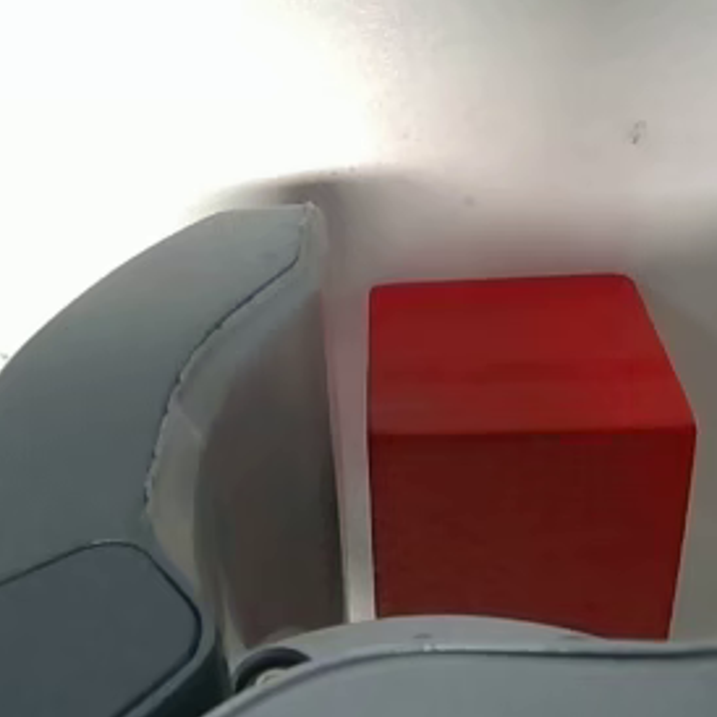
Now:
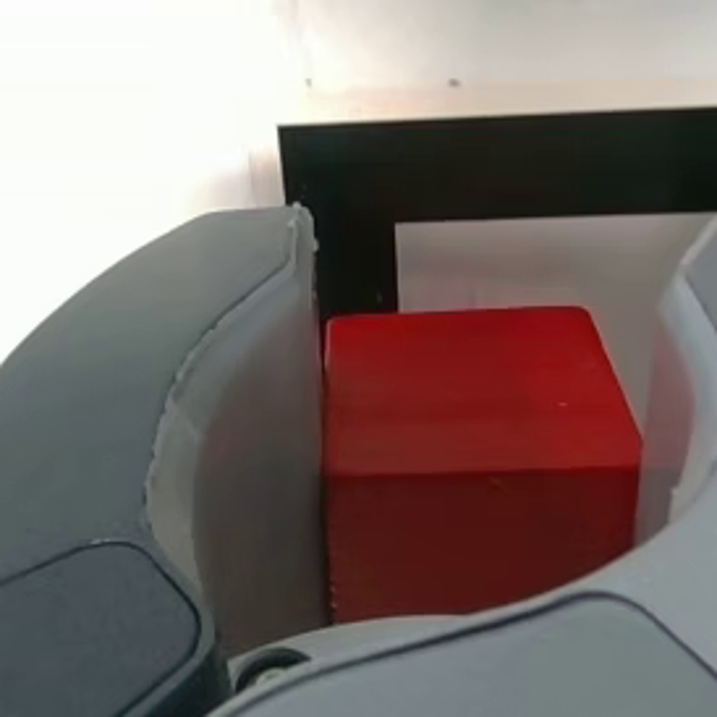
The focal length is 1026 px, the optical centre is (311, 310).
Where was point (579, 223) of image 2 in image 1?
out of view
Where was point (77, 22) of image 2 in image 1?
out of view
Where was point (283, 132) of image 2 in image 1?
out of view
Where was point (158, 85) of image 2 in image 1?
out of view
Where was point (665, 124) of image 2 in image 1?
out of view
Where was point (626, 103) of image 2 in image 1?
out of view
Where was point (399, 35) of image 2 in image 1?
out of view
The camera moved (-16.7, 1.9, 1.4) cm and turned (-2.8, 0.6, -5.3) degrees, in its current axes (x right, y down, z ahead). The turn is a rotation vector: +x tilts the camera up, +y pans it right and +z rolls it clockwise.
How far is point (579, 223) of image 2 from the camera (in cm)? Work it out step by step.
Match in image 1: out of view, so can't triangulate
Depth ≈ 16.8 cm
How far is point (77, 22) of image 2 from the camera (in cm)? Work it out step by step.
Match in image 1: out of view, so can't triangulate
Depth ≈ 15.9 cm
